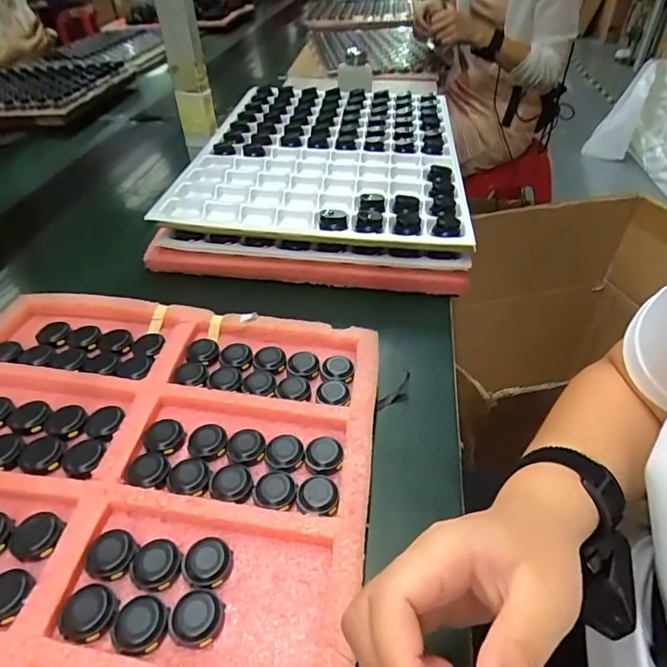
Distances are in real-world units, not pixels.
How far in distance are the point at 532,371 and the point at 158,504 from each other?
0.985 meters

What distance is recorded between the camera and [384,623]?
185 millimetres

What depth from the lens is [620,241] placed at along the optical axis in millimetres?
978

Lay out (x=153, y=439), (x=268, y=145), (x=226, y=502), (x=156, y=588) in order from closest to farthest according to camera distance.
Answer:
(x=156, y=588) < (x=226, y=502) < (x=153, y=439) < (x=268, y=145)

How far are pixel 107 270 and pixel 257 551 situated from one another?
68.2 cm

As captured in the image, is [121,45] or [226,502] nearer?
[226,502]

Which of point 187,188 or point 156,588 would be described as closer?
point 156,588

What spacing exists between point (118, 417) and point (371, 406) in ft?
0.670

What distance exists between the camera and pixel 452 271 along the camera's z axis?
520 mm

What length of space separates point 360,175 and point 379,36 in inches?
40.17

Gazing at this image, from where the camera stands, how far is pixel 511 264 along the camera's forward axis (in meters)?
0.946

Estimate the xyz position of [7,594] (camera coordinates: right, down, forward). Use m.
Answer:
(-0.197, 0.157, 0.287)

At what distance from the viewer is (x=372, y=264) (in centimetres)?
52.8

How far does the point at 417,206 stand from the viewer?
0.547 metres

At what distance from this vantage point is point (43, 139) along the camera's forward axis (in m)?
1.024

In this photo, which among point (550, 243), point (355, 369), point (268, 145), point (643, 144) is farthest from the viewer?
point (643, 144)

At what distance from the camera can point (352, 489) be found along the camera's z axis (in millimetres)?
338

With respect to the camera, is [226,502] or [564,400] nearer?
[226,502]

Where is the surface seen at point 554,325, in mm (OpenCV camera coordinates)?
(496, -19, 1066)

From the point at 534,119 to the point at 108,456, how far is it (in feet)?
4.449

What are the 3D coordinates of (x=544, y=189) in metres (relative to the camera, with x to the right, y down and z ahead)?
(0.649, -0.443, 1.463)

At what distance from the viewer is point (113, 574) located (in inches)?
11.81

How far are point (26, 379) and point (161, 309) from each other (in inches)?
5.09
